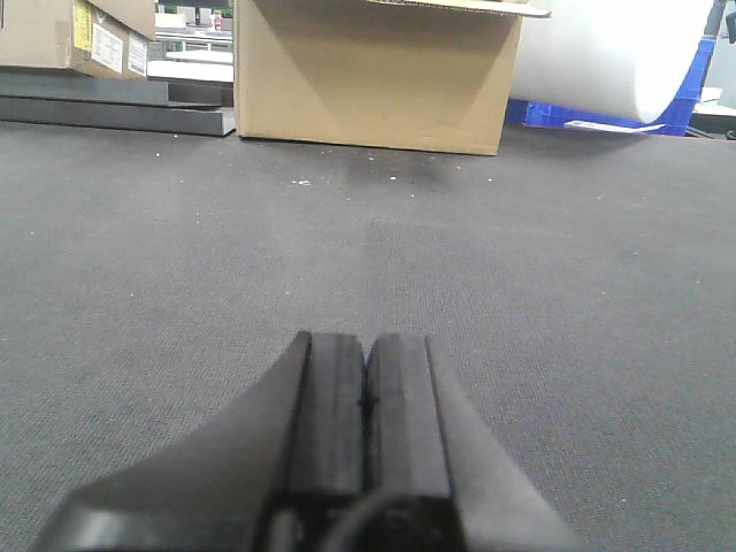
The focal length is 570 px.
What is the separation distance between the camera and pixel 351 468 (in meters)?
0.080

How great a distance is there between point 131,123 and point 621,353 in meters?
0.815

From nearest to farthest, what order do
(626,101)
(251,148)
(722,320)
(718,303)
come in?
(722,320), (718,303), (251,148), (626,101)

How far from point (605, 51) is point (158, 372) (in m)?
0.966

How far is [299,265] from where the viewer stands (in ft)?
1.635

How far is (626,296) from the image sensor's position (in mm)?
487

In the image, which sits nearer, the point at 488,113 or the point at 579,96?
the point at 488,113

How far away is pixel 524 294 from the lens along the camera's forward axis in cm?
47.6

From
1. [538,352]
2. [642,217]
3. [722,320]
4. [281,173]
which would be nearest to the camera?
[538,352]

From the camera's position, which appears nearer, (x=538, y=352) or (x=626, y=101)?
(x=538, y=352)

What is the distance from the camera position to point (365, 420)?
0.089 m

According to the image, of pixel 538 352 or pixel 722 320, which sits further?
pixel 722 320

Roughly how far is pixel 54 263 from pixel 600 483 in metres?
0.422

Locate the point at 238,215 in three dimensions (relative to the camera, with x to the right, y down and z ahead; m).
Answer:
(-0.122, -0.037, 0.601)

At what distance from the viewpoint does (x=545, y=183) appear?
2.685 ft

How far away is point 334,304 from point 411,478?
36.5cm

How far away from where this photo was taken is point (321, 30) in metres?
0.869

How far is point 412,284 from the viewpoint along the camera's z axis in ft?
1.567

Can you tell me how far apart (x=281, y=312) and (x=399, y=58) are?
1.978ft

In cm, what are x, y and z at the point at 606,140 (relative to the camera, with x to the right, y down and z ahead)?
(51.3, -22.3, 116.3)

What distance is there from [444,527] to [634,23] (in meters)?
1.091

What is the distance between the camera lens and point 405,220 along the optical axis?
0.628 m

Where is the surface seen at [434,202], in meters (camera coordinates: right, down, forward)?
(0.098, -0.058, 0.696)
